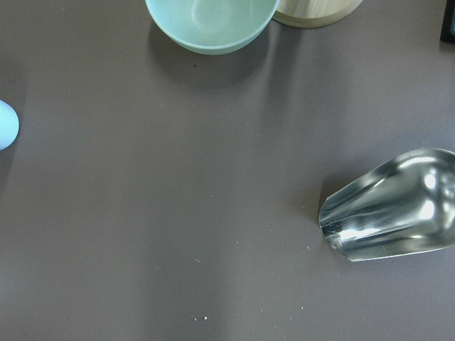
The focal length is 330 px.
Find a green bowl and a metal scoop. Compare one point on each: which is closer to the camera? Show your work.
Green bowl: at (212, 22), depth ≈ 36.8 cm
Metal scoop: at (391, 206), depth ≈ 33.1 cm
Depths: 33.1 < 36.8
Answer: metal scoop
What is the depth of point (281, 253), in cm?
35.3
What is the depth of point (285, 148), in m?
0.360
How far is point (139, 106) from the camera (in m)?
0.369
